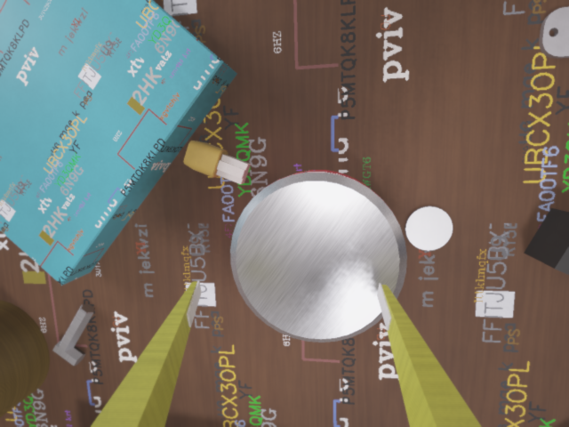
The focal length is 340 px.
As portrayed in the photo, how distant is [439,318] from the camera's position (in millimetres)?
191

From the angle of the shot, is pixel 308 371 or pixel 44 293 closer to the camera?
pixel 308 371

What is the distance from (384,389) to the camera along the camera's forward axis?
203 mm

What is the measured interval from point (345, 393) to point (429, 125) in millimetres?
162

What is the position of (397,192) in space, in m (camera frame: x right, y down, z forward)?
(0.061, -0.011, 0.184)

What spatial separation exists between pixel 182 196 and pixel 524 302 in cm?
19.9

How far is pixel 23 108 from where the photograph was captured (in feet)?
0.600

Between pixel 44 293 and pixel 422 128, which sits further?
pixel 44 293

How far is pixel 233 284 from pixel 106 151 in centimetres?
10.2

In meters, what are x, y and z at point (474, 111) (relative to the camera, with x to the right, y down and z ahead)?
(0.096, -0.051, 0.172)

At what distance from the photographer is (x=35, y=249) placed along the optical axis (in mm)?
196

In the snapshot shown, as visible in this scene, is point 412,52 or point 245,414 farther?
point 245,414

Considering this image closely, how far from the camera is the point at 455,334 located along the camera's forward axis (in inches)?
7.54

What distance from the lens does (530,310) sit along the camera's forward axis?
183mm

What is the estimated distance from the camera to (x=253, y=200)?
0.164m

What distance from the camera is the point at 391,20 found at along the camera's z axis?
172mm

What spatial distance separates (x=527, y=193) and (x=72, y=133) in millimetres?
238
